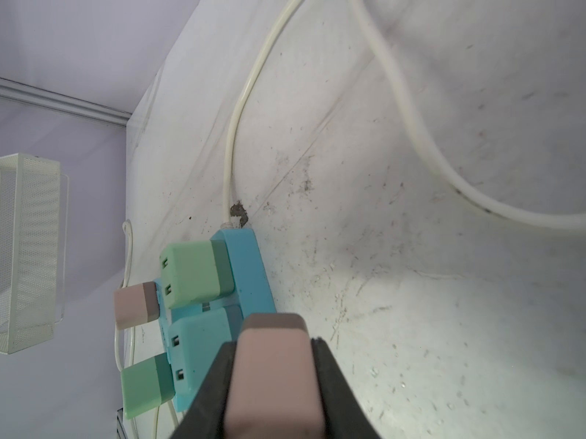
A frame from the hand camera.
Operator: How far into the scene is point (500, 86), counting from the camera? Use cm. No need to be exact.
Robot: Around 11cm.
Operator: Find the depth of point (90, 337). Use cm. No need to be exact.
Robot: Point (90, 337) sits about 58cm away.
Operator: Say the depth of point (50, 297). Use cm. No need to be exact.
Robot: It's about 45cm away.
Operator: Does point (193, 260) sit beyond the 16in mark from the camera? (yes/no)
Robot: No
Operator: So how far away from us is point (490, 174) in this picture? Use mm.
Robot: Roughly 112mm from the viewpoint.
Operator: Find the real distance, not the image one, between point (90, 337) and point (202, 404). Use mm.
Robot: They're about 744mm apart.
